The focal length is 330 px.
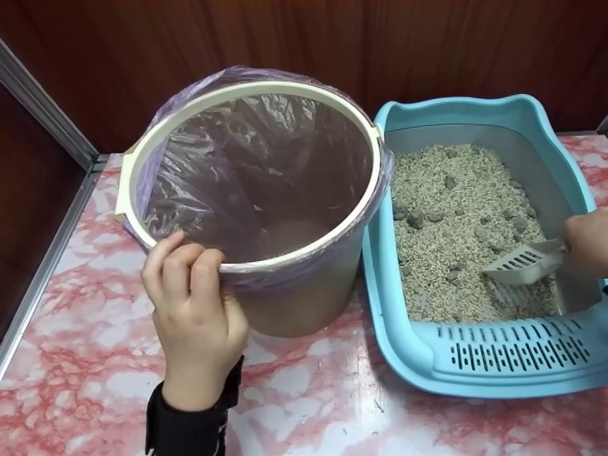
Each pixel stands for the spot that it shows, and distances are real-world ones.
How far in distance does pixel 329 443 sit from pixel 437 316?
0.237 meters

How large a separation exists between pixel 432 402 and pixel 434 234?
0.256m

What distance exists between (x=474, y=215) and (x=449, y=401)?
30.0cm

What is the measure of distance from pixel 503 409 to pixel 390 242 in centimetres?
27.5

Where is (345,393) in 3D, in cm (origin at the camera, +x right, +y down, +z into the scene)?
(6.0, 23.3, 46.6)

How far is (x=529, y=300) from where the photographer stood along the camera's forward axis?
49.7 centimetres

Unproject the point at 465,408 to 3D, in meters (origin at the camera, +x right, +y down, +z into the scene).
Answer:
(0.221, 0.246, 0.436)

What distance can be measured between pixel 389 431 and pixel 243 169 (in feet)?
1.341

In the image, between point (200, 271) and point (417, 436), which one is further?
point (417, 436)

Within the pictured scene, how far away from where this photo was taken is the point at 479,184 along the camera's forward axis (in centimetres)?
60.4

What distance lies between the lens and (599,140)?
26.06 inches

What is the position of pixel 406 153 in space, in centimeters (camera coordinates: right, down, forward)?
(20.8, -15.1, 65.9)

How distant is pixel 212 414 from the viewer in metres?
0.297

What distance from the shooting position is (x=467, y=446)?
0.412 m

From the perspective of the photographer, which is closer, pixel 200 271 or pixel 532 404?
pixel 200 271

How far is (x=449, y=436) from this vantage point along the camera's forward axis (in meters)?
0.421

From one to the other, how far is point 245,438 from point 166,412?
211mm

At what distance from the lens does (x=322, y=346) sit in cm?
50.5

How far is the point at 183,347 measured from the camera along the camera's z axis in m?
0.280

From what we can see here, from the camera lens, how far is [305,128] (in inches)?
16.36
